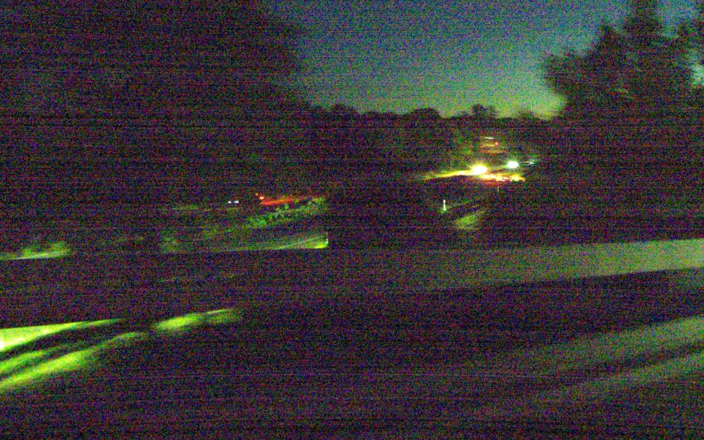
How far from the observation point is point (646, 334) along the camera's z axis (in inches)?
194

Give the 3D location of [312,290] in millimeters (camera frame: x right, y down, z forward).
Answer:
(-898, 1544, 13069)

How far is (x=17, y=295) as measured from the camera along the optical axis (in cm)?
2679

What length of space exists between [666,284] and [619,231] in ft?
27.9

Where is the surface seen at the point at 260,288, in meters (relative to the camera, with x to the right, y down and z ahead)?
(-2.08, 1.48, 13.06)

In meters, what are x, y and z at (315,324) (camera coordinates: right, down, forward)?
(-0.14, 0.39, 2.23)

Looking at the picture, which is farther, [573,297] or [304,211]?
[304,211]

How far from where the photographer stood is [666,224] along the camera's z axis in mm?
11400

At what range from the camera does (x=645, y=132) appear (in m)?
10.5

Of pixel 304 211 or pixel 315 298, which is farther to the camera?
pixel 304 211

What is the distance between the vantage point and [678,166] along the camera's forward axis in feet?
40.7

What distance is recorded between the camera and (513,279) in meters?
24.4

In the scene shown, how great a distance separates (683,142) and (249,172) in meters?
10.5

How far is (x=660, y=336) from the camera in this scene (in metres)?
4.79

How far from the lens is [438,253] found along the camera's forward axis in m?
16.2

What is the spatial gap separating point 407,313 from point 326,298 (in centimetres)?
1068

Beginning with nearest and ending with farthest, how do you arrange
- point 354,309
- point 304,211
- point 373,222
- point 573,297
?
1. point 354,309
2. point 573,297
3. point 373,222
4. point 304,211

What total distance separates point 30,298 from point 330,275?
17.9 metres

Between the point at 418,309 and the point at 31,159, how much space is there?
41.1ft

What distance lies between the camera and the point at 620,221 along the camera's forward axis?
37.3ft

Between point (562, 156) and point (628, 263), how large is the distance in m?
2.79

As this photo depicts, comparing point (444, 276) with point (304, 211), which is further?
point (304, 211)

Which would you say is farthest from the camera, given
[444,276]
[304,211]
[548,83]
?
[304,211]
